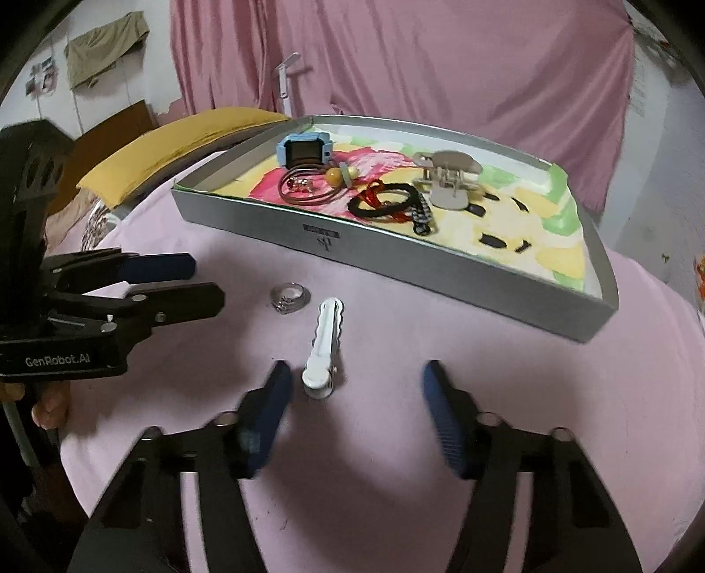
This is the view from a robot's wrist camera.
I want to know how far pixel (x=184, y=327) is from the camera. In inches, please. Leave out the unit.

5.8

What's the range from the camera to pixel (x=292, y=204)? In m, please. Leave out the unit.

0.211

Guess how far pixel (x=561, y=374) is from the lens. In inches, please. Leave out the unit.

4.7

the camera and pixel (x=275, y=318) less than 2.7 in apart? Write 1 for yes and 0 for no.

0

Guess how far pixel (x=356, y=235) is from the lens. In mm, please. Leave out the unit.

144

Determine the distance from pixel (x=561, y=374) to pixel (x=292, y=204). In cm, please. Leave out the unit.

22.9

